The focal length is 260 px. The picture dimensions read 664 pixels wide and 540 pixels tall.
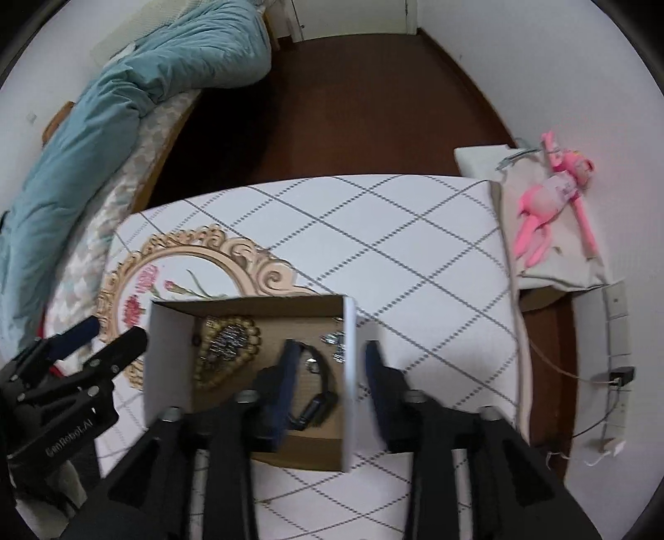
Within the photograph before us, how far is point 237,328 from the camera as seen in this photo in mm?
231

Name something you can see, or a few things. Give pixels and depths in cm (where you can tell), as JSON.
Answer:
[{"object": "black band", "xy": [316, 391]}, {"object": "white diamond-pattern cover", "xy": [394, 233], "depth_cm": 24.3}, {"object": "pink plush toy", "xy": [548, 200]}]

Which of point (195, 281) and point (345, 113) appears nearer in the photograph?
point (195, 281)

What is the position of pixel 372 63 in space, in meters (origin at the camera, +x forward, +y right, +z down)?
(1.017, 0.236, -1.209)

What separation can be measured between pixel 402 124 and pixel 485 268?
0.88 metres

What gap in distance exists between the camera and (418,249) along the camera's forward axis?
0.771 feet

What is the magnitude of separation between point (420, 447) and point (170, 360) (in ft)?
0.76

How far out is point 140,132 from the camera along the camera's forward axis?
1.319 feet

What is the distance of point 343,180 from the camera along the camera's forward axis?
0.27 m

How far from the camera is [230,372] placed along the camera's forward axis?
222mm

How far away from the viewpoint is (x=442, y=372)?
0.20m

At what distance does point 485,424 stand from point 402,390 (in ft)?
0.11

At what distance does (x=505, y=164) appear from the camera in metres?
0.48

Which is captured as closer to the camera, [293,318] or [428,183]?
[293,318]

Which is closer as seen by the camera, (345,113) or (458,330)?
(458,330)

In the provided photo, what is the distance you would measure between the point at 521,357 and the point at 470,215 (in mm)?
160

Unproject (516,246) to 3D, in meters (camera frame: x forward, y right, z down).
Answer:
(0.432, 0.391, -0.075)

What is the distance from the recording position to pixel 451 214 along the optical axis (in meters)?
0.24
